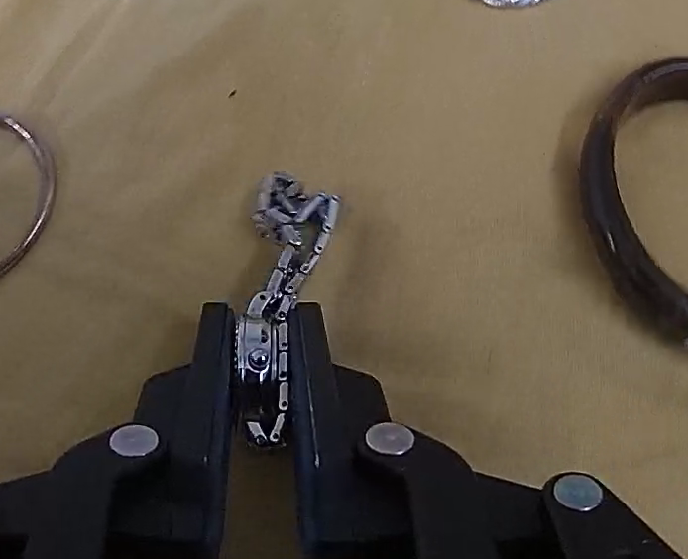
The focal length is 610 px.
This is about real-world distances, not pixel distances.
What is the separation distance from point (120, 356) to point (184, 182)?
0.046m

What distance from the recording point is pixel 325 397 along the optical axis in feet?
0.313

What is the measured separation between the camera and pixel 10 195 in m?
0.153

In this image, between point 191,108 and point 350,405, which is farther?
point 191,108

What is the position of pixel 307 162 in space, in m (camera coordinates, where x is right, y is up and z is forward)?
(-0.009, 0.028, 0.144)

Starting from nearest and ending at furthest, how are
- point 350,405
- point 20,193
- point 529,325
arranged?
point 350,405 < point 529,325 < point 20,193

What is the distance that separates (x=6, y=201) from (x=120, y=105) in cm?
4.3

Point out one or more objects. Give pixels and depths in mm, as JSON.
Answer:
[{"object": "silver watch", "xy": [269, 361], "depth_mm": 116}]

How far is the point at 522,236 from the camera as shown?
12.9 centimetres

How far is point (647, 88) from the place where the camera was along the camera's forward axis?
134 mm

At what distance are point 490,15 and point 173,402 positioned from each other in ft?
0.428

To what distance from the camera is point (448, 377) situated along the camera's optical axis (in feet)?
0.393

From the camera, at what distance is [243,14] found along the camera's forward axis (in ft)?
0.555

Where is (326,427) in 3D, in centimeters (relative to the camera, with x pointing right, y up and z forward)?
(-0.2, -2.2, 8.9)

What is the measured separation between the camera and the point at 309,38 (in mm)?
161

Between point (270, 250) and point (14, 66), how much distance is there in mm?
119

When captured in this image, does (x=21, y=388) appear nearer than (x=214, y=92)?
Yes

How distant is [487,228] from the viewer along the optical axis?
0.430 ft
